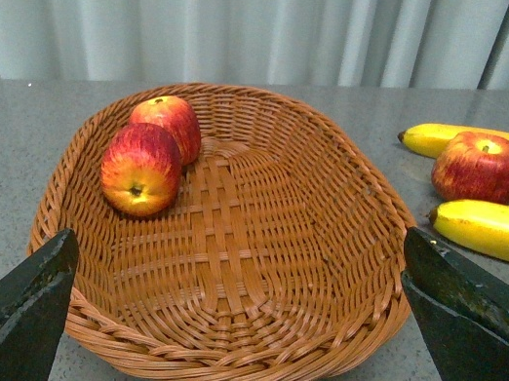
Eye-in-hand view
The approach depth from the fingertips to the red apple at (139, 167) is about 169 millimeters.
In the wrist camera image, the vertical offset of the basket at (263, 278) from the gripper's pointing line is 140 millimeters down.
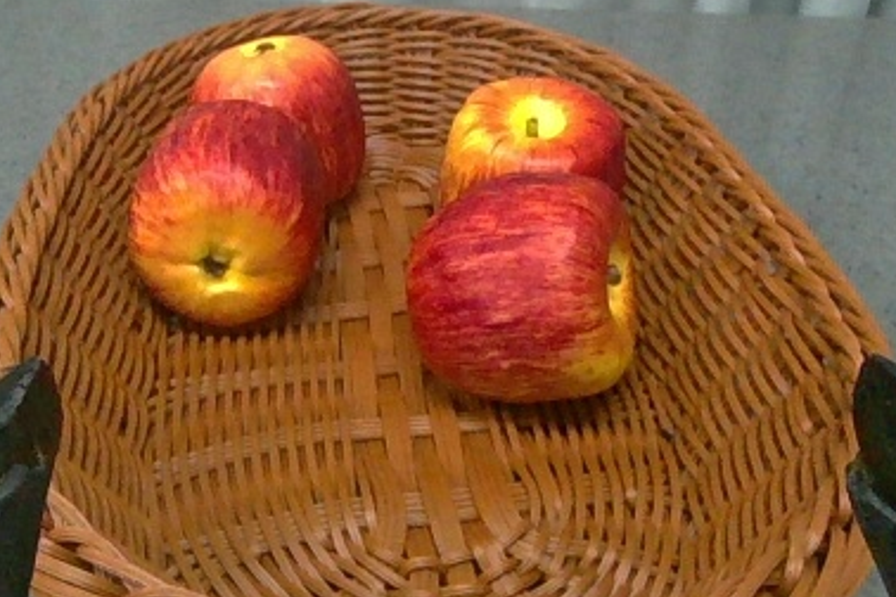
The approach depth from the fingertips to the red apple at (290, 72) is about 251 millimeters.
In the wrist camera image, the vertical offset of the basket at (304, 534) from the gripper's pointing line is 138 millimeters down.
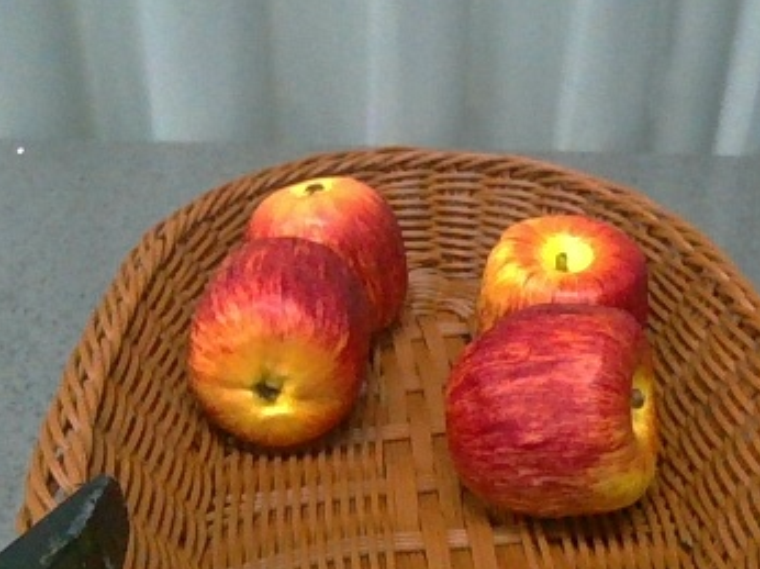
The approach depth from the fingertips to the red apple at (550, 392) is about 132 millimeters.
